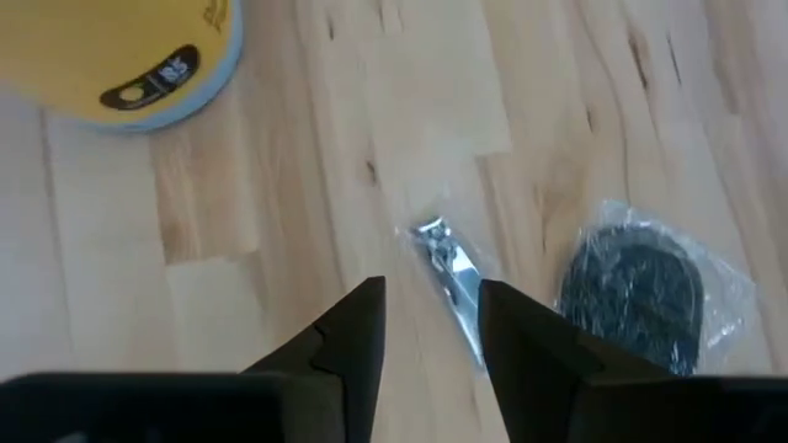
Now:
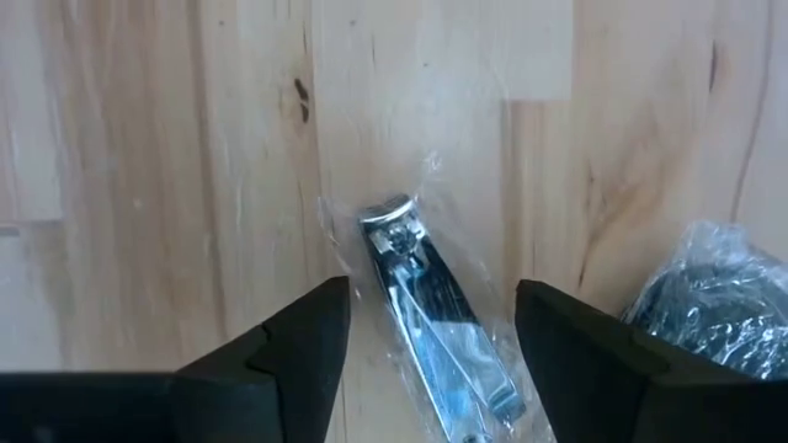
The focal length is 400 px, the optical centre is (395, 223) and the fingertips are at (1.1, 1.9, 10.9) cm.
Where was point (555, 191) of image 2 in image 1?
[517, 199]
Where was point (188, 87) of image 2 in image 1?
[316, 173]
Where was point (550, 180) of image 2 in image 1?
[512, 194]
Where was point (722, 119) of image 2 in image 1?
[603, 145]
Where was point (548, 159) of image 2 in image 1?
[508, 182]
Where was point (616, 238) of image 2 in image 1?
[559, 218]
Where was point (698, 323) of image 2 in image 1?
[615, 264]
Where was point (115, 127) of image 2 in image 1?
[281, 196]
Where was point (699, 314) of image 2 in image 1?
[615, 258]
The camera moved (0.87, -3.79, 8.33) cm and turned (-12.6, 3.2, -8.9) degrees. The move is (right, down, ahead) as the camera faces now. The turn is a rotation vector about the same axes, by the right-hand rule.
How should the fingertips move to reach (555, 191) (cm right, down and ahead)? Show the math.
Match in image 1: (517, 199)
Lens distortion: small
With the camera's turn undone = (517, 199) rotated by (12.6, -3.2, 8.9) degrees = (506, 128)
Parallax in y = 128 - 191 = -63 px
Pixels from centre = 128 - 223 = -95 px
Depth = (focal length * move down - pixels from centre * move ahead) / parallax = (400 * (-3.79) - (-95) * 8.33) / (-63) = (-1516 - (-791.35)) / (-63) = -724.65 / (-63) = 11.5 cm
Right of the camera = (x - centre x) * depth / focal length = (555 - 395) * 11.5 / 400 = 4.6 cm
Down from the camera = (y - centre y) * depth / focal length = (191 - 223) * 11.5 / 400 = -0.9 cm
From the fingertips = (right, down, depth) - fingertips = (4.6, -0.9, 11.5) - (1.1, 1.9, 10.9) = (3.5, -2.8, 0.6) cm
Between the fingers? no
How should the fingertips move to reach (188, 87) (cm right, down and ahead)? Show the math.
Match in image 1: (316, 173)
Lens distortion: small
With the camera's turn undone = (316, 173) rotated by (12.6, -3.2, 8.9) degrees = (304, 64)
Parallax in x = 304 - 188 = 116 px
Pixels from centre = 304 - 395 = -91 px
Depth = (focal length * move right - pixels from centre * move ahead) / parallax = (400 * 0.87 - (-91) * 8.33) / 116 = (348 - (-758.03)) / 116 = 1106.03 / 116 = 9.5 cm
Right of the camera = (x - centre x) * depth / focal length = (188 - 395) * 9.5 / 400 = -4.9 cm
Down from the camera = (y - centre y) * depth / focal length = (87 - 223) * 9.5 / 400 = -3.2 cm
From the fingertips = (right, down, depth) - fingertips = (-4.9, -3.2, 9.5) - (1.1, 1.9, 10.9) = (-6.0, -5.1, -1.4) cm
Between the fingers? no
